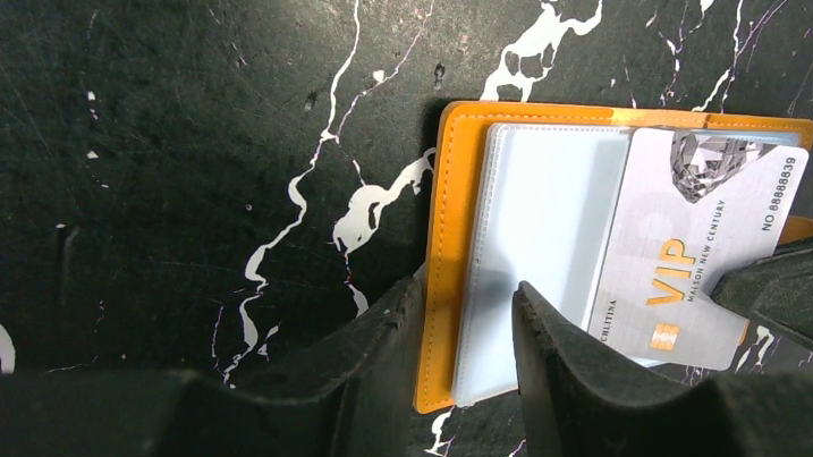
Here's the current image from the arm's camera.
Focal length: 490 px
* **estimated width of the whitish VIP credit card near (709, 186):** 2.0 in
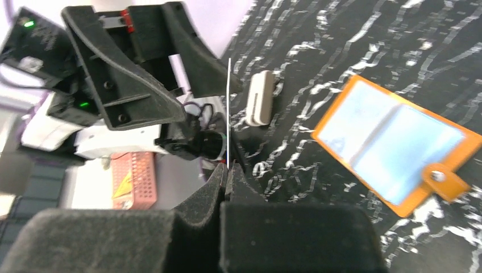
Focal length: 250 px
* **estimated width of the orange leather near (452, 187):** 0.9 in
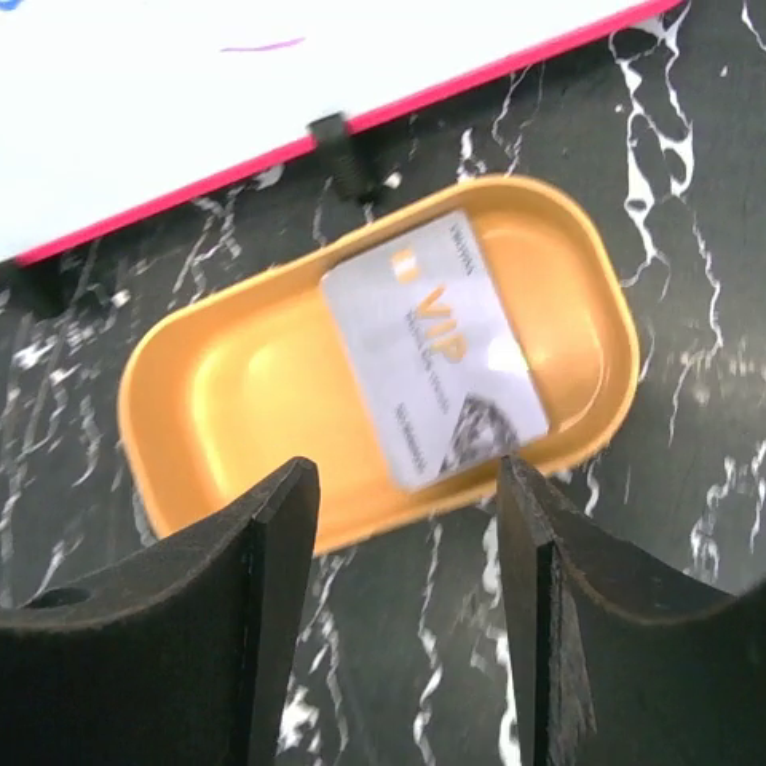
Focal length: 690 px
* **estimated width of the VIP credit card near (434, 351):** 2.3 in
